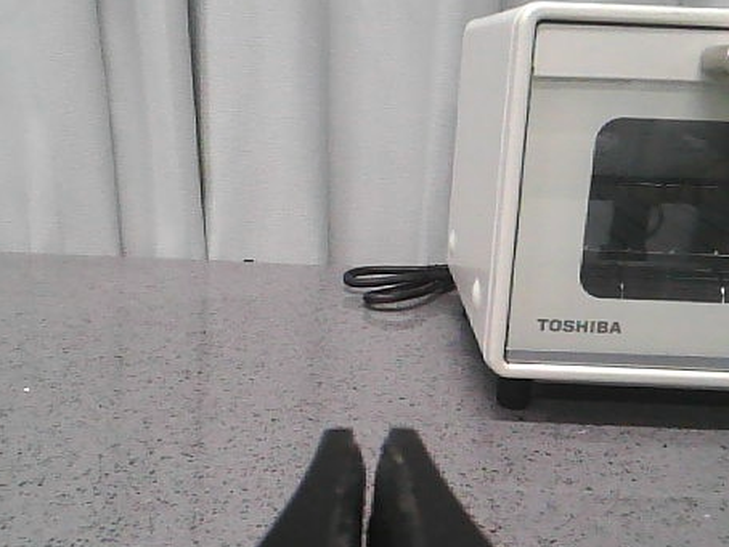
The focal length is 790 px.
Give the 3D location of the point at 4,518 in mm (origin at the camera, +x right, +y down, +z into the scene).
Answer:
(-141, 96, 315)

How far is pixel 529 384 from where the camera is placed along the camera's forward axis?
1.349ft

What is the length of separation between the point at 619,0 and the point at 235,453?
486mm

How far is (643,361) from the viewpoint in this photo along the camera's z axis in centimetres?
38.1

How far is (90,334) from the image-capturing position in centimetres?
50.8

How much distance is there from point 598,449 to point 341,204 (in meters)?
0.369

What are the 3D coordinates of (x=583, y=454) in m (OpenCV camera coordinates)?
(0.104, 0.086, 0.379)

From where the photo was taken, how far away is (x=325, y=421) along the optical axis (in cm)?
40.5

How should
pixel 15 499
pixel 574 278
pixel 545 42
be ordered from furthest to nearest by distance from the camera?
1. pixel 574 278
2. pixel 545 42
3. pixel 15 499

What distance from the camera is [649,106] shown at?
0.363 m

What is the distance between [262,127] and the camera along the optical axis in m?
0.658

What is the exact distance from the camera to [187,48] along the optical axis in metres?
0.644

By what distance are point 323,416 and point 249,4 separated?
1.215ft

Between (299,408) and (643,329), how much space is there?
0.178m

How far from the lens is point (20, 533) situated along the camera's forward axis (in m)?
0.307

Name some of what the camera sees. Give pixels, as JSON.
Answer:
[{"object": "black power cord", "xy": [395, 286]}]

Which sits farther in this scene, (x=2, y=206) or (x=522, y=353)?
(x=2, y=206)

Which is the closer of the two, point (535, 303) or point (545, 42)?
point (545, 42)
